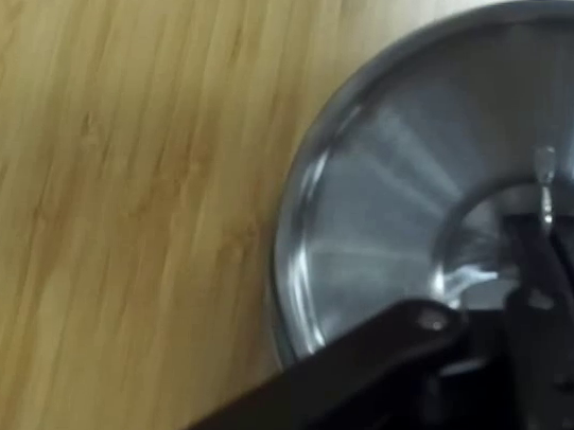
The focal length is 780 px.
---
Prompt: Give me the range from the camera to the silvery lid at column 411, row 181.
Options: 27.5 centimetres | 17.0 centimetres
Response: 17.0 centimetres

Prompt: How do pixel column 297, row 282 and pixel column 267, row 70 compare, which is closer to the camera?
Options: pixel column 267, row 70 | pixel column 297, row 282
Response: pixel column 297, row 282

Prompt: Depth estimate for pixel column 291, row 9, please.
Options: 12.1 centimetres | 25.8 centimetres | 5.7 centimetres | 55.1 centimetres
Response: 25.8 centimetres

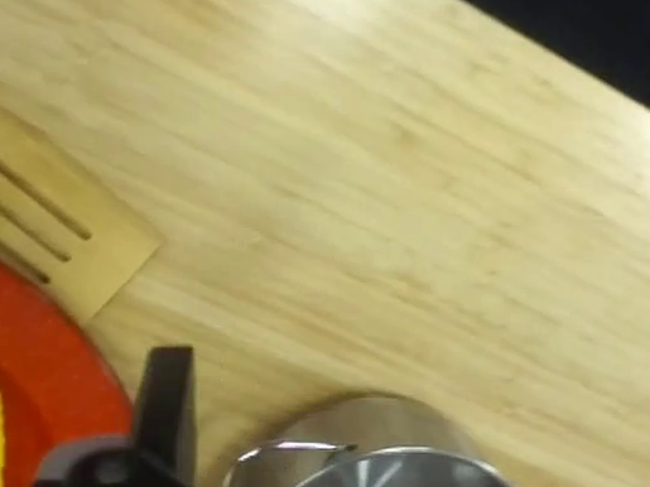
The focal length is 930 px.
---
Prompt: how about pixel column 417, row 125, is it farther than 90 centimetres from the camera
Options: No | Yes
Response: No

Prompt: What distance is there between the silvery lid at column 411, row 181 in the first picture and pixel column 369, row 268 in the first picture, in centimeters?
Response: 2.1 centimetres

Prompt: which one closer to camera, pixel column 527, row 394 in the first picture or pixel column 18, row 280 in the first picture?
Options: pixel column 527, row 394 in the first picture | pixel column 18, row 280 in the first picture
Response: pixel column 527, row 394 in the first picture

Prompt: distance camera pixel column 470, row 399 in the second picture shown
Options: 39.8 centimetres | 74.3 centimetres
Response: 39.8 centimetres

